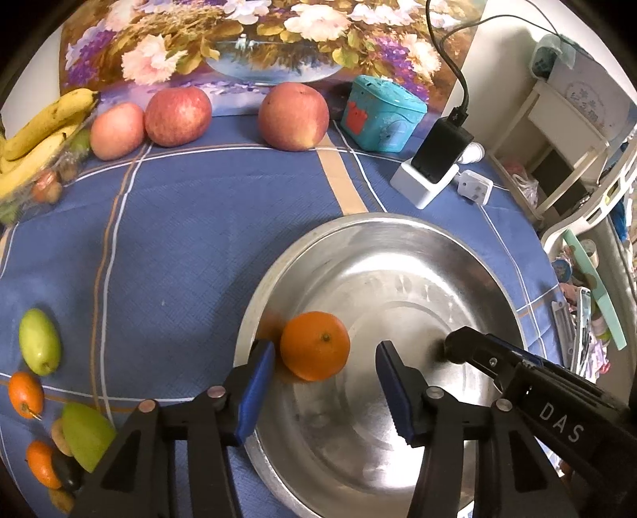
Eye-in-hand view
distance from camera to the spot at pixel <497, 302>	17.7 cm.
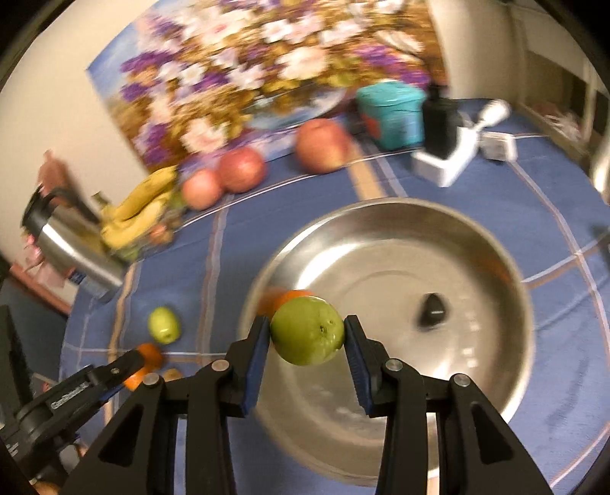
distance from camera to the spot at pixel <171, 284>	29.6 cm.
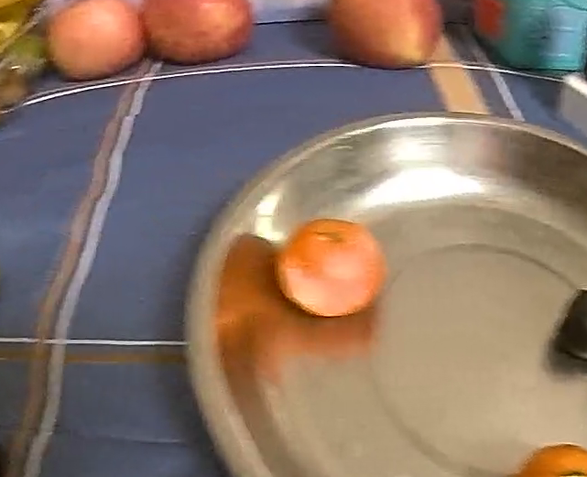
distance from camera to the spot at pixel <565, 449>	15.6 cm.
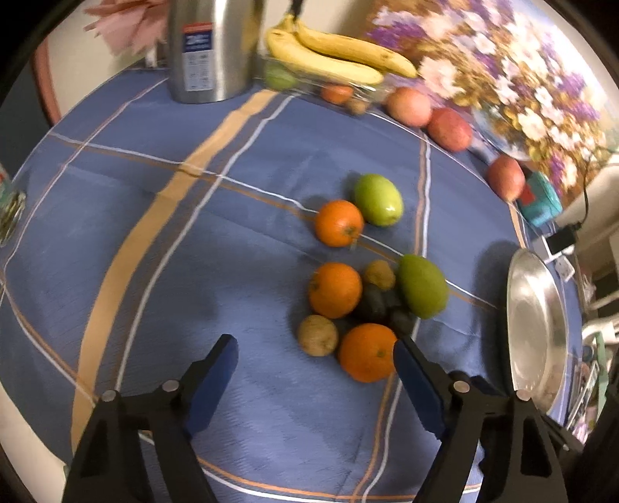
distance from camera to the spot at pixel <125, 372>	11.6 cm.
